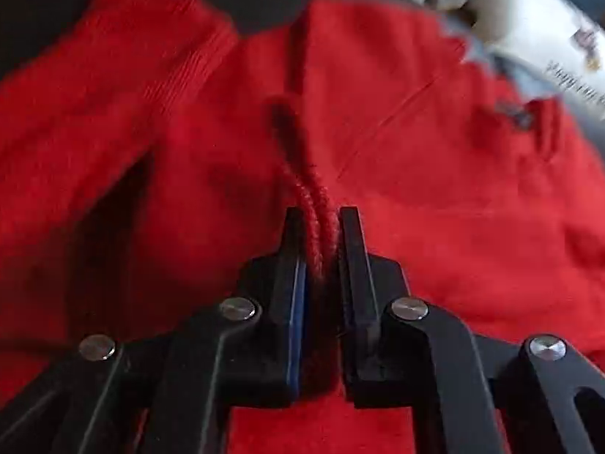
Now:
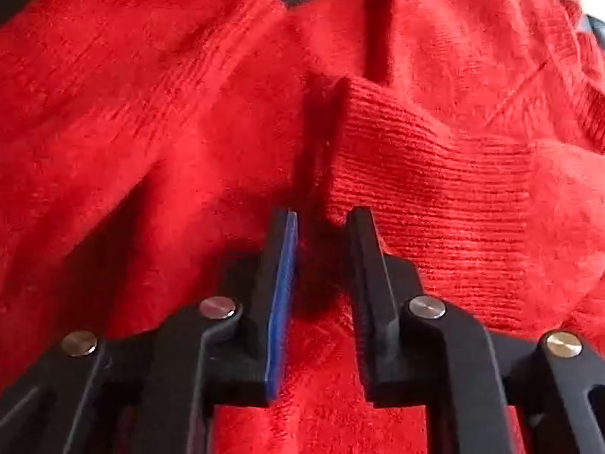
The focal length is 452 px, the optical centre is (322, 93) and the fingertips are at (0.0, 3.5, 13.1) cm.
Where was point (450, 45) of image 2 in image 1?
[349, 72]
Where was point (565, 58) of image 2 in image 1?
[450, 81]
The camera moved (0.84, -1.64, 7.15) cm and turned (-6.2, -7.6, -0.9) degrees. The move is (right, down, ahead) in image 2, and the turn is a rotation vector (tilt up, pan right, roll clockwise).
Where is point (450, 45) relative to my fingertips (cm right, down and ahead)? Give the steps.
In image 1: (349, 72)
Lens distortion: too large to triangulate
Estimated depth ~ 17.7 cm
Right of the camera ~ 5.2 cm
Down from the camera ~ -2.0 cm
Offset = (right, down, depth) - fingertips = (5.2, -2.0, 17.7) - (0.0, 3.5, 13.1) = (5.2, -5.5, 4.6) cm
If I closed now, would that point be between the fingertips? no
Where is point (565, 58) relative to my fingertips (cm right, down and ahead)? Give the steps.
In image 1: (450, 81)
Lens distortion: too large to triangulate
Estimated depth ~ 20.7 cm
Right of the camera ~ 12.4 cm
Down from the camera ~ -1.8 cm
Offset = (right, down, depth) - fingertips = (12.4, -1.8, 20.7) - (0.0, 3.5, 13.1) = (12.4, -5.3, 7.6) cm
If I closed now, would that point be between the fingertips? no
